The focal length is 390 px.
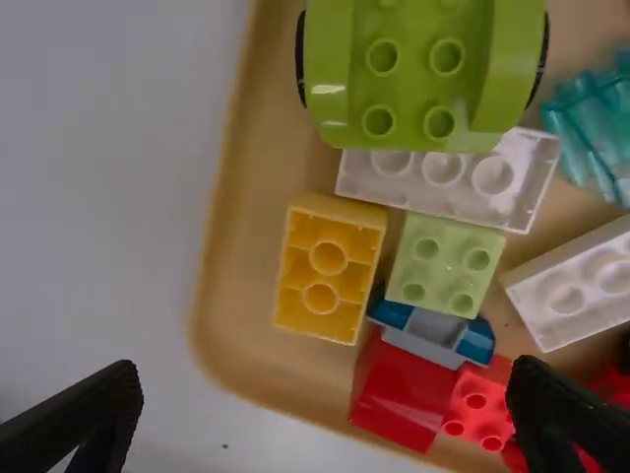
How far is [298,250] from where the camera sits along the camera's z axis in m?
0.144

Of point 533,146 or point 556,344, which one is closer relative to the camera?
point 533,146

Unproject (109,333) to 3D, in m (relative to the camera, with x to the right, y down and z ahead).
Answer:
(-0.113, 0.049, 0.201)

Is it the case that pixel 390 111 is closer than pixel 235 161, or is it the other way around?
pixel 390 111

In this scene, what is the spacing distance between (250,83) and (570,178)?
0.388 ft

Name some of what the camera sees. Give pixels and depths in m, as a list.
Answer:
- pale green block [447,264]: 0.136 m
- long white block [449,178]: 0.130 m
- yellow block [330,268]: 0.139 m
- small red block [479,406]: 0.155 m

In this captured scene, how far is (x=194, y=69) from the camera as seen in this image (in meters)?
0.143

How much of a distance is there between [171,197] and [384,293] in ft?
0.322

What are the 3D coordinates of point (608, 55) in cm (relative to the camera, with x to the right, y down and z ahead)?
(8.9, -5.8, 11.9)

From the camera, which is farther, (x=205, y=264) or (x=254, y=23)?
(x=205, y=264)

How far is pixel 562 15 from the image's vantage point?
118mm

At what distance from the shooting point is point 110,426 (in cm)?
8.2

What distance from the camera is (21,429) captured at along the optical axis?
61 mm

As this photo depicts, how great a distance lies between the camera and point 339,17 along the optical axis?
0.096 meters

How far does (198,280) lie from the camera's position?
171 millimetres

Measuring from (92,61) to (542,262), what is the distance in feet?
0.618

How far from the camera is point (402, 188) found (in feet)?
0.447

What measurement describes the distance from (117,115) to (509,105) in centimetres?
14.4
